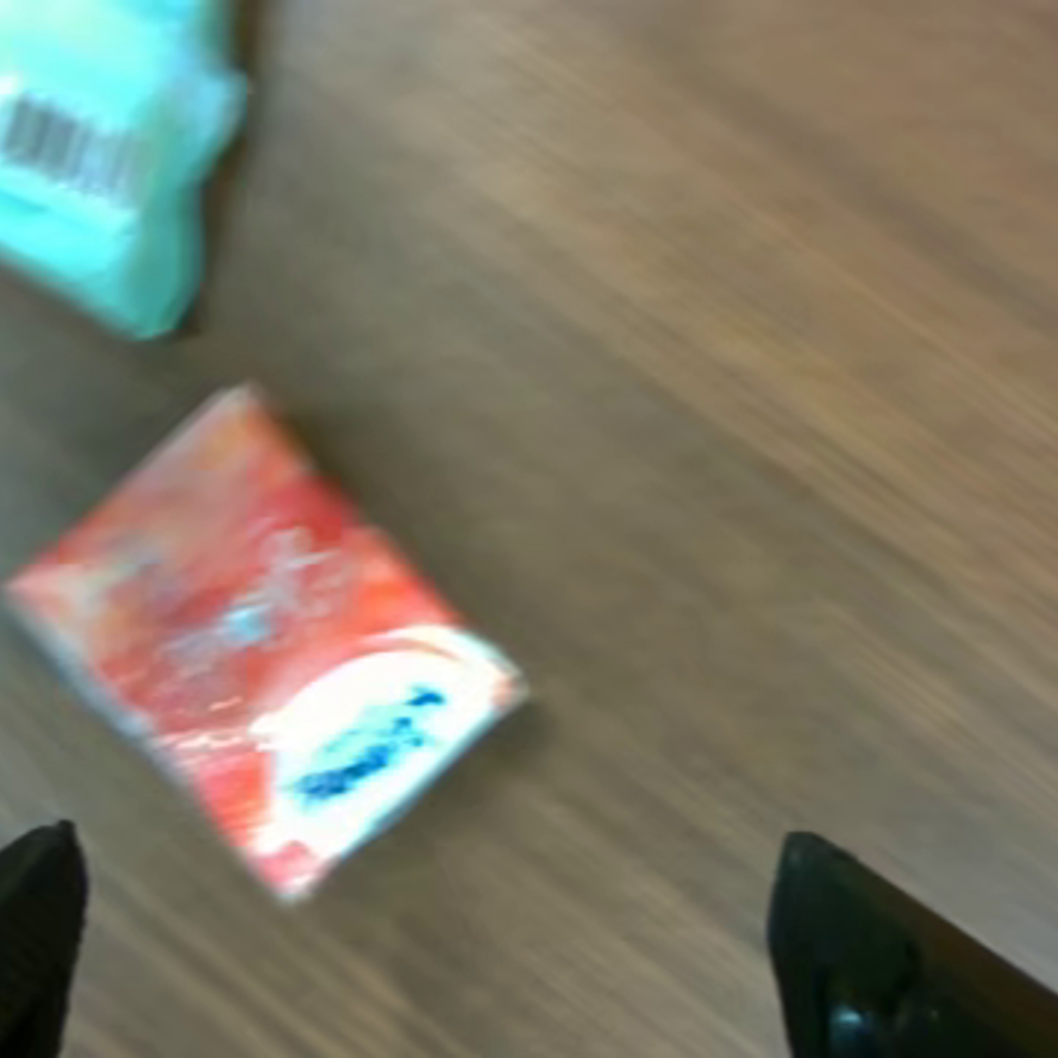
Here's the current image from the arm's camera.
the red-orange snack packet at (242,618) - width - 2.8 inches
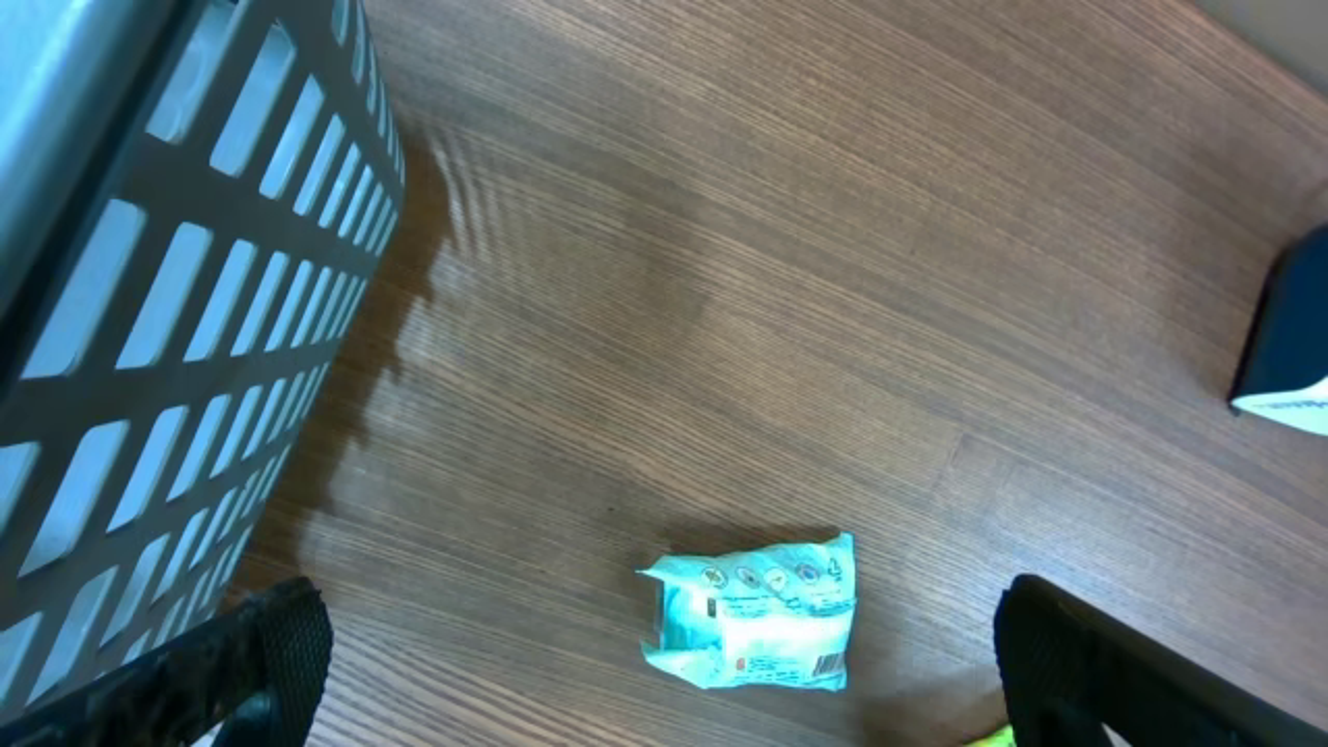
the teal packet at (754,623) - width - 2.4 inches
